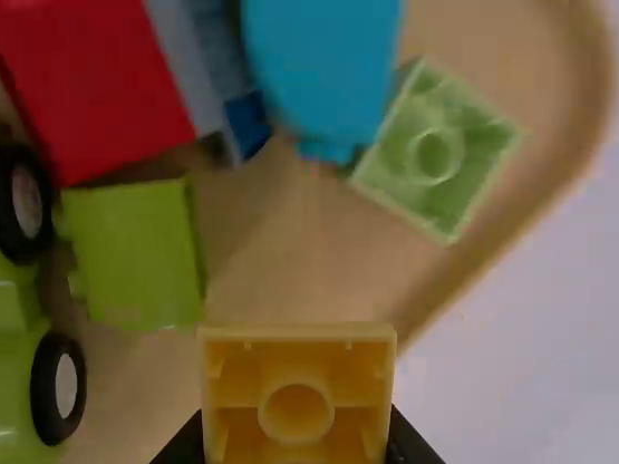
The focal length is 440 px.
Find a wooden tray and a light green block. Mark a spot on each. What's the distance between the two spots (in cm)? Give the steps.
Wooden tray: at (301, 250), depth ~ 12.9 cm
Light green block: at (431, 166), depth ~ 10.7 cm
Difference across the image ~ 3.7 cm
Depth difference = 12.9 - 10.7 = 2.2 cm
Total distance = sqrt(difference across the image**2 + depth difference**2) = sqrt(3.7**2 + 2.2**2) = 4.3 cm
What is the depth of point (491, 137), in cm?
10.7
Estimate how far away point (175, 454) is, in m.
0.070
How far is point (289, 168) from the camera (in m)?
0.123
